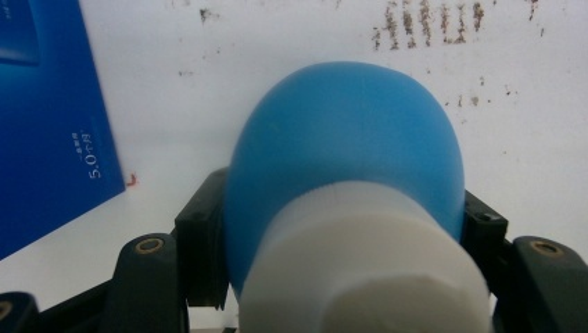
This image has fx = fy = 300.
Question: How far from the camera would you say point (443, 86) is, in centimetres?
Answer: About 21 cm

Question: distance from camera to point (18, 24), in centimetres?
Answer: About 16 cm

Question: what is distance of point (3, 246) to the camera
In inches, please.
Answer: About 6 in

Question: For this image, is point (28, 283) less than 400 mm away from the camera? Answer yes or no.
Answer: Yes

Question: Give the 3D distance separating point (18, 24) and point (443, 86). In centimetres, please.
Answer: About 25 cm

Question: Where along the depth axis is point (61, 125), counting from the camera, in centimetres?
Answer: About 18 cm

